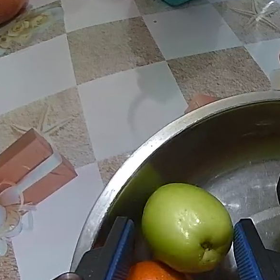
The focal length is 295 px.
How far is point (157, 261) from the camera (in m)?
0.12
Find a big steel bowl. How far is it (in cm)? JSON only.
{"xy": [223, 117], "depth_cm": 15.6}
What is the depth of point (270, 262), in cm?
8.4
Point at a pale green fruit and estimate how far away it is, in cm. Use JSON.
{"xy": [187, 226], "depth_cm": 10.3}
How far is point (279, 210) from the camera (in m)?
0.17
